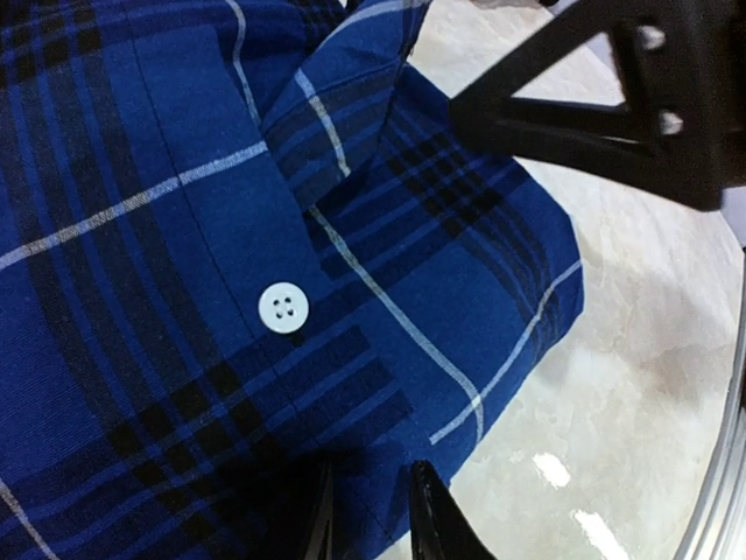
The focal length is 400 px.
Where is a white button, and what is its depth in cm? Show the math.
Position in the image: (283, 302)
Opposite edges: (283, 282), (283, 333)
Size in the image = 333 − 282 = 51 px
True size ≈ 1.2 cm
Distance = focal length × true size ÷ size in the image = 400 × 1.2 ÷ 51 = 9.4 cm
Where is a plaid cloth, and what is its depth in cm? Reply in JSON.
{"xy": [203, 152], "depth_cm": 9.0}
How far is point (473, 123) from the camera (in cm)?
10.8
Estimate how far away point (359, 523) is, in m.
0.090
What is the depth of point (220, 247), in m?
0.089
